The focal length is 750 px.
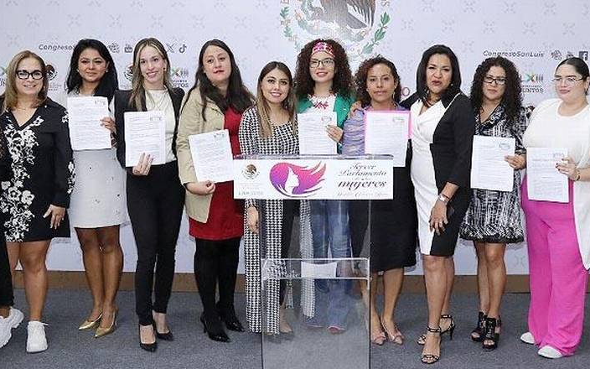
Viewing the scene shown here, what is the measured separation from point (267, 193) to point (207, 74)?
1538 mm

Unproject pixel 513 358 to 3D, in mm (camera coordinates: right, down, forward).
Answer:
(1240, 988, 4223)

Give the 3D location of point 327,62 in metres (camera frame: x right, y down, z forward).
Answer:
(0.18, -0.67, 4.12)

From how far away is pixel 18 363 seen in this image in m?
4.25

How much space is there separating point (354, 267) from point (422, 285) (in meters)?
2.60

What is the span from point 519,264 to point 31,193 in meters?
3.35

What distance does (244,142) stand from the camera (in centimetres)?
410

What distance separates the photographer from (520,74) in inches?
204

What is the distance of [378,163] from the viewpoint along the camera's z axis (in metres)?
2.91

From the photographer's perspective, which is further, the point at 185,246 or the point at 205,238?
the point at 185,246

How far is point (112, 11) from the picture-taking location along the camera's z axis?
5.27 m

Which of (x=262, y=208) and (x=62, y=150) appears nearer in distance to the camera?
(x=262, y=208)

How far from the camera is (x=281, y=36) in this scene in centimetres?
524

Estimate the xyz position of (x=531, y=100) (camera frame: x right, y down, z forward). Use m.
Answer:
(1.68, -0.60, 5.22)

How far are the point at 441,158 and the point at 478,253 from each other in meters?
0.79

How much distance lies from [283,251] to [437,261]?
4.55 feet

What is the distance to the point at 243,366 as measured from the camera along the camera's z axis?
13.7 feet

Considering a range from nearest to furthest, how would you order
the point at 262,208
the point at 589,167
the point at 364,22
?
the point at 262,208
the point at 589,167
the point at 364,22

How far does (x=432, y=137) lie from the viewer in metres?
4.04

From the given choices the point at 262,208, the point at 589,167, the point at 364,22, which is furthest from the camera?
the point at 364,22

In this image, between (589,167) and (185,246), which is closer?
(589,167)

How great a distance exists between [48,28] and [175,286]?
202cm

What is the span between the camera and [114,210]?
4487mm
